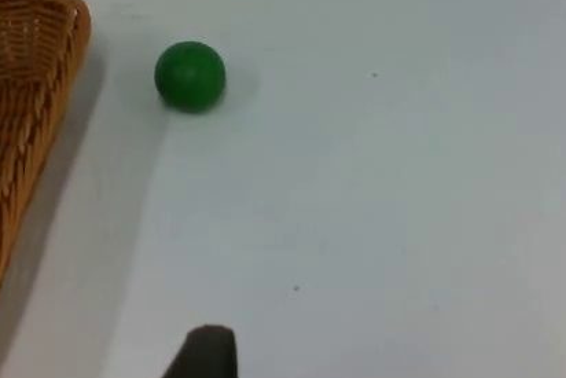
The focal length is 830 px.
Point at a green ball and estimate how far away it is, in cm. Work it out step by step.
Pixel: (190, 69)
Endpoints: (154, 76), (225, 76)
Size in pixels = 225 - 154 = 71 px
Actual size ≈ 4.3 cm
Depth = focal length × actual size / size in pixels = 830 × 4.3 / 71 = 50.3 cm
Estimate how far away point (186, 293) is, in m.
0.430
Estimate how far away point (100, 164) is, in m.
0.491
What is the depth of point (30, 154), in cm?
43.3
